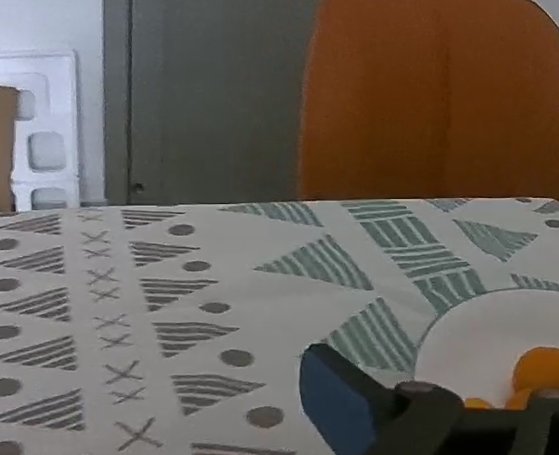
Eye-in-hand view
The range from the camera to pixel 487,67 is 81 cm.
When pixel 274,197 and pixel 460,269 are compared by distance to the camera, the closer is pixel 460,269.
The estimated depth of pixel 292,71 from the camera is 173 cm.
Pixel 438,56 lies at roughly 79 cm from the camera.
Looking through the camera, pixel 314,404 is about 14 cm away.
The distance between the camera and pixel 79,121 comes out to 161 cm.
Pixel 314,404 and pixel 274,197 sit about 177 cm from each other.
The distance of pixel 292,71 from pixel 79,121 is about 61 cm.
